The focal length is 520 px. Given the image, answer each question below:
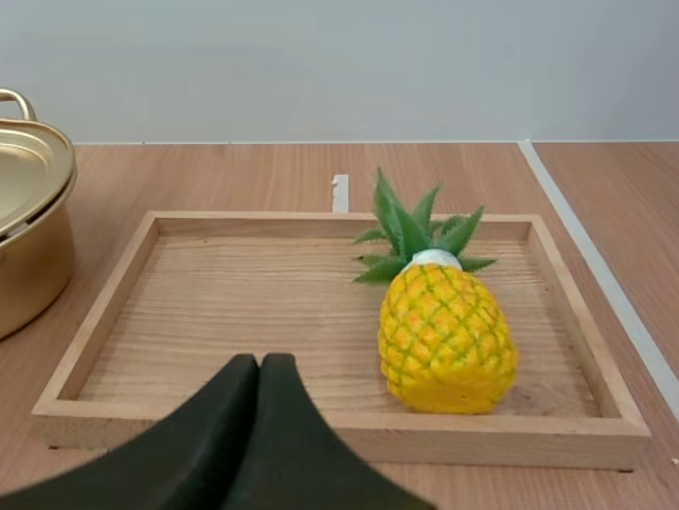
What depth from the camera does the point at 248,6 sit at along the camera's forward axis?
396 millimetres

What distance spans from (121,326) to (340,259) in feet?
0.44

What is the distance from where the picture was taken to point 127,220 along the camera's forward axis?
1.247 feet

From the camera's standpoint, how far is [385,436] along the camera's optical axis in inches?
8.70

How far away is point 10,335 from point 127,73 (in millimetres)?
248

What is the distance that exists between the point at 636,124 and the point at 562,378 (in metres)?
0.31

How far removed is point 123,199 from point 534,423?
33.0cm

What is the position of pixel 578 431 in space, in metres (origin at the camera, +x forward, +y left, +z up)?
(0.216, -0.097, -0.071)

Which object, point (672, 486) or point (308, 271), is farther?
point (308, 271)

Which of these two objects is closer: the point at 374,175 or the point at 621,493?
the point at 621,493

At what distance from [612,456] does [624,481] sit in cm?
1.2

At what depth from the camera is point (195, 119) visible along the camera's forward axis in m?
0.46

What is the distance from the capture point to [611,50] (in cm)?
41.5

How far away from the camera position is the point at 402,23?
1.323 ft

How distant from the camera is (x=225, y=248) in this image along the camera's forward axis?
33.8cm

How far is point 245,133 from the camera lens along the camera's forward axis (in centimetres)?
47.1

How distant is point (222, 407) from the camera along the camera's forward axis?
8.4cm

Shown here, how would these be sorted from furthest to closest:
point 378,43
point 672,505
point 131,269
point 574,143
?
1. point 574,143
2. point 378,43
3. point 131,269
4. point 672,505

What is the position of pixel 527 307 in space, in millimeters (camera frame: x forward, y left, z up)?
(294, -104, -29)

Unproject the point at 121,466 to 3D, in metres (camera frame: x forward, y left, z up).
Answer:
(0.064, 0.027, -0.026)

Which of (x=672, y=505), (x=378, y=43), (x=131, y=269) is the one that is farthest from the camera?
(x=378, y=43)

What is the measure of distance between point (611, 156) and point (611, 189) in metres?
0.06

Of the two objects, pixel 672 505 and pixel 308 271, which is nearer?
pixel 672 505
